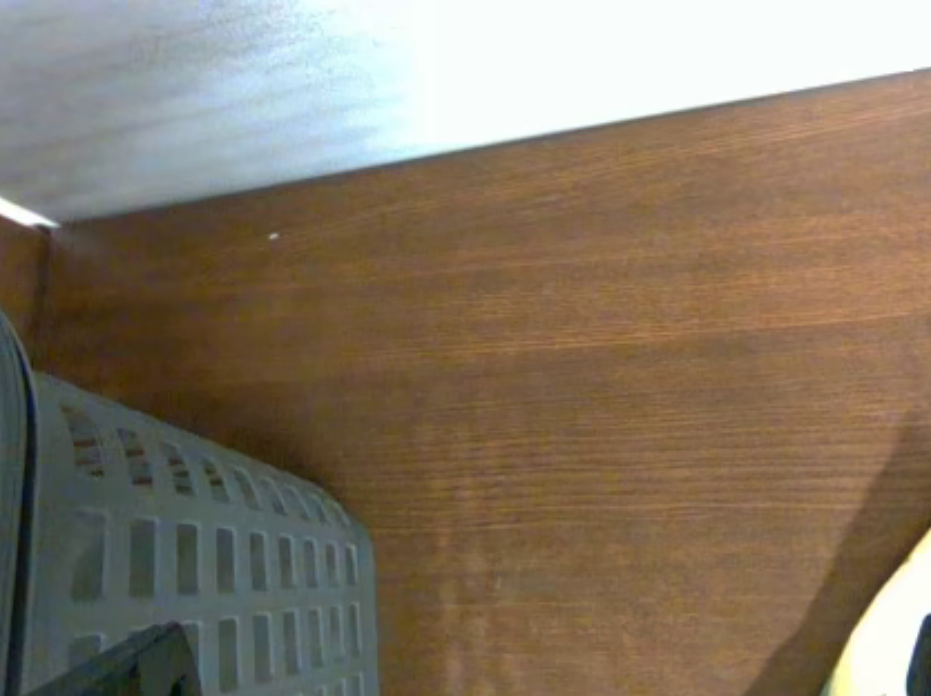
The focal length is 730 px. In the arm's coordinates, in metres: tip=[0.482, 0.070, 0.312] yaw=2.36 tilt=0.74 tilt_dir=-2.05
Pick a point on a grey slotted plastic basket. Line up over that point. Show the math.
Grey slotted plastic basket: pixel (186, 536)
Going straight down, the gripper lands at: (706, 602)
Gap right in the picture ≈ -0.189 m
Gap up in the picture ≈ 0.025 m
Picture right, in the arm's axes = (cos(yaw), sin(yaw)) = (cos(2.36), sin(2.36)) = (-0.710, 0.704)
Picture up, in the arm's axes = (-sin(yaw), cos(yaw)) = (-0.704, -0.710)
Move = gap right * picture right + gap up * picture up = -0.189 * (-0.710, 0.704) + 0.025 * (-0.704, -0.710) = (0.117, -0.151) m
New position = tip + move = (0.482, 0.070) + (0.117, -0.151) = (0.599, -0.081) m
Distance to move = sqrt(0.117^2 + (-0.151)^2) = 0.191 m
Lined up already (within 0.02 m)? 0.191 >= 0.02, so no
